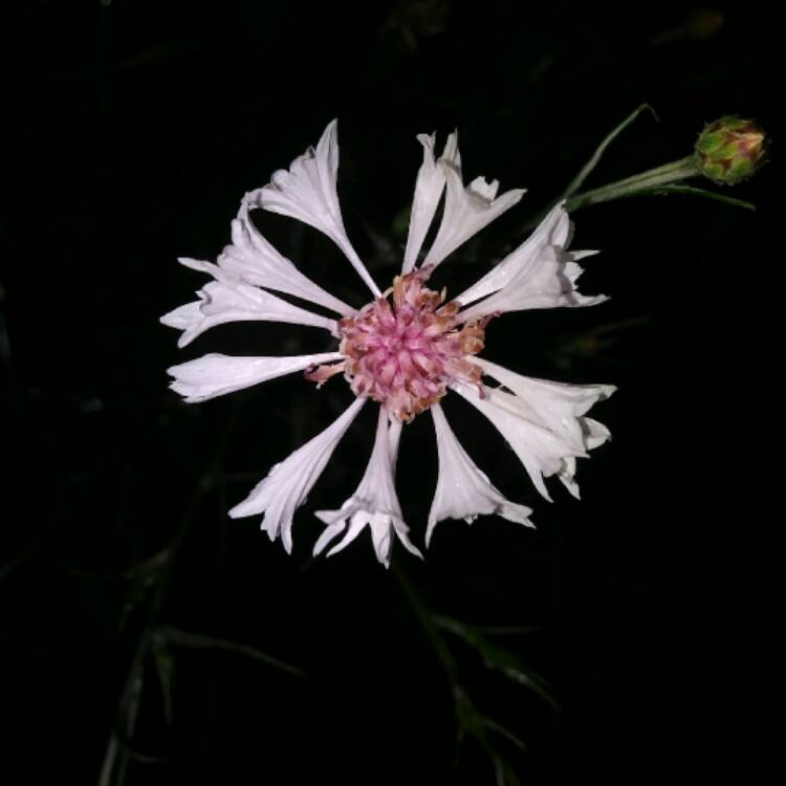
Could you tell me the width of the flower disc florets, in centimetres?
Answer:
1.3 cm
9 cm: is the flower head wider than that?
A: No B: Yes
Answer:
A
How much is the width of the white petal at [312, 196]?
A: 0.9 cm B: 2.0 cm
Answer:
A
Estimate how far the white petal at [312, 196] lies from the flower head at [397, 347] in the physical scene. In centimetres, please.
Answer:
1.8 cm
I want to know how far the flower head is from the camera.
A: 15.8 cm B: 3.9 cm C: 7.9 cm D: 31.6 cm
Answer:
A
